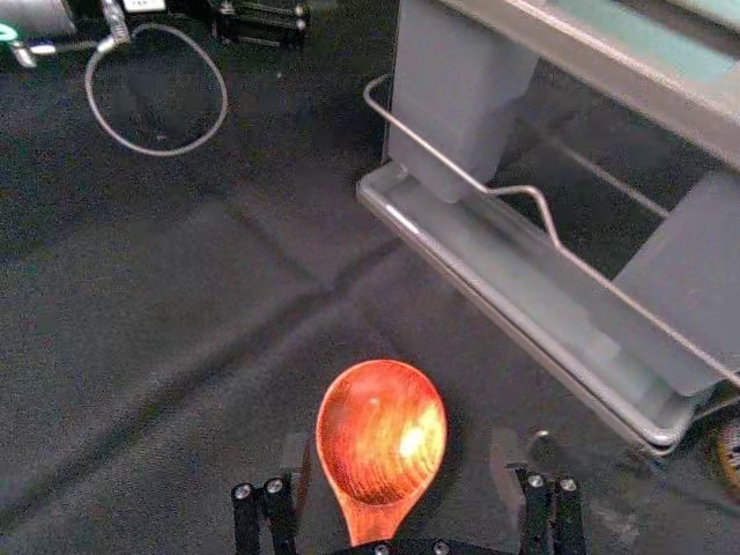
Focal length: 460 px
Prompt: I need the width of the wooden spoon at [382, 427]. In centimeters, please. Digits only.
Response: 6.0

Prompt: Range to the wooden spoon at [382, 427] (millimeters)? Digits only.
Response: 224

